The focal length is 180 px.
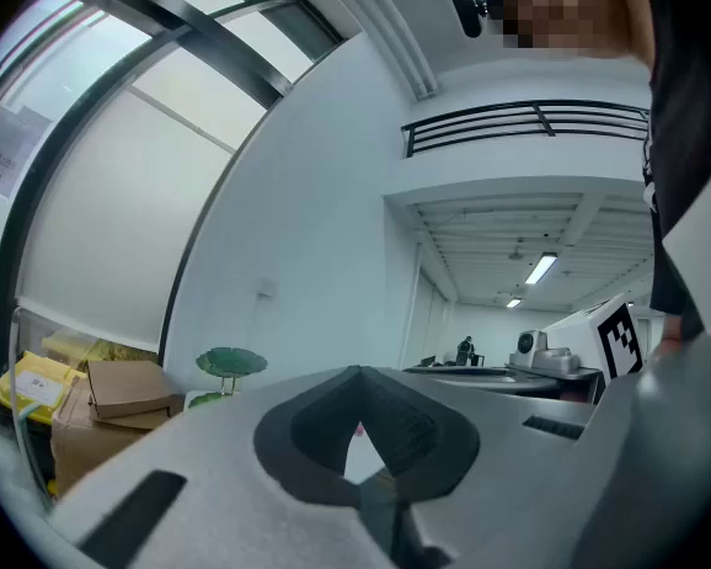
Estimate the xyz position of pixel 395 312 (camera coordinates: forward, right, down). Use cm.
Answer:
(212.8, 46.3, 32.4)

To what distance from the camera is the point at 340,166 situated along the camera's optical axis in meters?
1.211

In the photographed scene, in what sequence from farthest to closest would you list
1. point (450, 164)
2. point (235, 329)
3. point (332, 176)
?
point (450, 164) > point (332, 176) > point (235, 329)

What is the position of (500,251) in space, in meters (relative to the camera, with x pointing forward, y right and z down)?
(2.507, 2.311, -0.500)

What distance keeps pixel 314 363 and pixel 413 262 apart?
191.1 cm

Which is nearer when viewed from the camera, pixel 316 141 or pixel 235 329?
pixel 235 329

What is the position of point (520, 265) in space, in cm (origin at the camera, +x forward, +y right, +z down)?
(266.4, 295.3, -30.9)

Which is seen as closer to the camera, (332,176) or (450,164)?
(332,176)

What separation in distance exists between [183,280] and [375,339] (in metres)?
1.603

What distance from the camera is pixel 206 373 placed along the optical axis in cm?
65.5

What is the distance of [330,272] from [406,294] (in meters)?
1.417

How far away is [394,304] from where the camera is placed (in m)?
2.079

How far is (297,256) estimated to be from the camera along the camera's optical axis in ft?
3.340

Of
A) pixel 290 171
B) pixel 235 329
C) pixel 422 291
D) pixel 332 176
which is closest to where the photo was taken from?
pixel 235 329

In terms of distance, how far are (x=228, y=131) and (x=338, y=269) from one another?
3.960 ft

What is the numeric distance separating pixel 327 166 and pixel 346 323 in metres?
1.138

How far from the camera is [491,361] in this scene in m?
4.296

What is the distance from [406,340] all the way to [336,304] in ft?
4.731

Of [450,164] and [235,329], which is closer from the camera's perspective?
[235,329]

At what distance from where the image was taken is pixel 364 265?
1551 millimetres

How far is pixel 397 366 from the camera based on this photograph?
7.563ft

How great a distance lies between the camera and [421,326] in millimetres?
3572

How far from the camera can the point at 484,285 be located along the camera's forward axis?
408.1 cm
